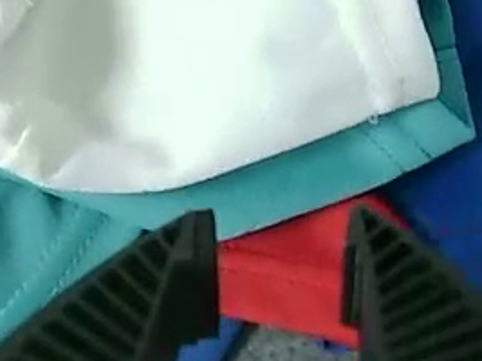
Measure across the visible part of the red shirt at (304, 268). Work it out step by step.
Actual span ≈ 2.9 cm
Opposite edges: (290, 330), (319, 209)
Span in the image = √((319 - 290)² + (330 - 209)²) = 124 px
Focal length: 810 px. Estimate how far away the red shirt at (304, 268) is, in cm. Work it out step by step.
Depth = focal length × actual span / span in the image = 810 × 2.9 / 124 = 18.9 cm
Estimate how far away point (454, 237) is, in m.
0.198
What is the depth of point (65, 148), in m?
0.169
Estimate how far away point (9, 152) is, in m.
0.164
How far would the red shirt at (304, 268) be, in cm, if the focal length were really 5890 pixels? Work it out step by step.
Depth = focal length × actual span / span in the image = 5890 × 2.9 / 124 = 137.8 cm
